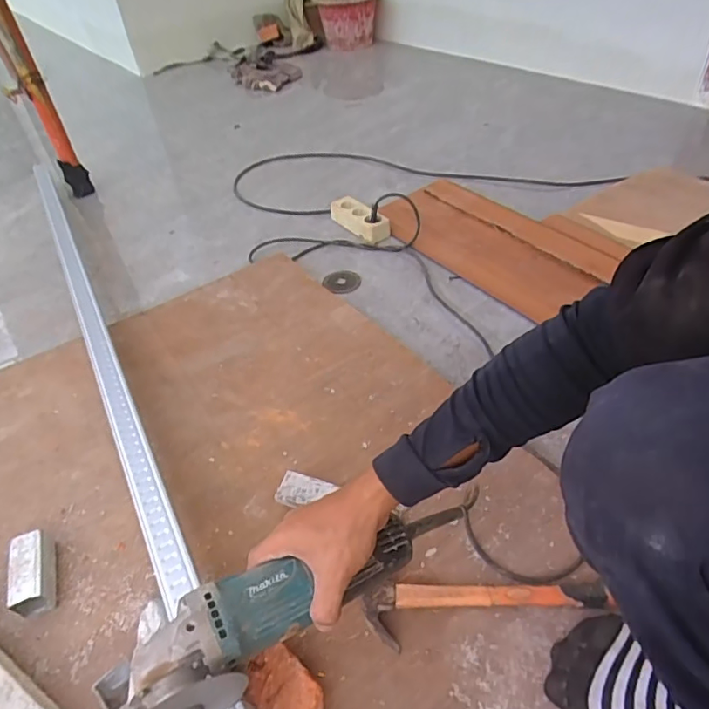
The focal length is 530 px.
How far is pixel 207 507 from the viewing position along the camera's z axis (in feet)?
2.187

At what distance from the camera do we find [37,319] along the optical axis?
1.039 m

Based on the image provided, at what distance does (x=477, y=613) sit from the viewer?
55.2 cm

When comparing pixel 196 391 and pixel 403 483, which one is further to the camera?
pixel 196 391

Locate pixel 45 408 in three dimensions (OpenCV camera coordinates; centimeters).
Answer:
(-47.6, 8.3, 80.9)

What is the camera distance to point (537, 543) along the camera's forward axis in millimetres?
600

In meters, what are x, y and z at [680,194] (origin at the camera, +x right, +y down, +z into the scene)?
(0.679, -0.333, 1.101)

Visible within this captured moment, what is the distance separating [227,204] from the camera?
4.554 ft

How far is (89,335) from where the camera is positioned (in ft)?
2.747

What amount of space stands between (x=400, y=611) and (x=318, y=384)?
35.4 cm

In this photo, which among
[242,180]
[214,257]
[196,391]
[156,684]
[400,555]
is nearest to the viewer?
[156,684]

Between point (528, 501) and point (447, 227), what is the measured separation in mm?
688

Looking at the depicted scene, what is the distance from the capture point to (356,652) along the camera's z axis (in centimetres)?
53.2

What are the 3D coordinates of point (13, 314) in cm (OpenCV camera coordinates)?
(-69.0, -8.2, 106.4)

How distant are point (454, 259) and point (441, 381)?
382mm

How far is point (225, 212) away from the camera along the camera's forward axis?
4.492ft

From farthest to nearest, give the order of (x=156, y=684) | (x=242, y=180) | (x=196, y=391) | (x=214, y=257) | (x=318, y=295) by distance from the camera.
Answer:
(x=242, y=180) > (x=214, y=257) > (x=318, y=295) > (x=196, y=391) > (x=156, y=684)

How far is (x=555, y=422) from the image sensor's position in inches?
17.01

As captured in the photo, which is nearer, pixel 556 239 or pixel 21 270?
pixel 556 239

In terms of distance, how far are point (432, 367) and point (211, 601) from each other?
514 mm

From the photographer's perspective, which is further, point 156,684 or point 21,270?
point 21,270

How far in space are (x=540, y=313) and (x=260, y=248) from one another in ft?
1.964

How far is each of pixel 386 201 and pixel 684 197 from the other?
2.022 feet
